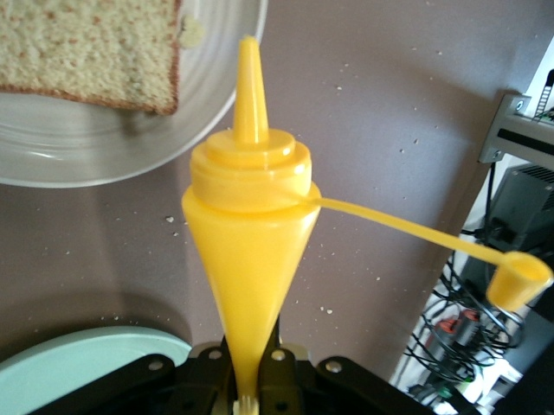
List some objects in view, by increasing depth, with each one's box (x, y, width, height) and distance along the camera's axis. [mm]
bread slice: [0, 0, 180, 115]; 163 mm
clear plastic plate: [0, 0, 267, 188]; 173 mm
mint green plate: [0, 327, 191, 88]; 251 mm

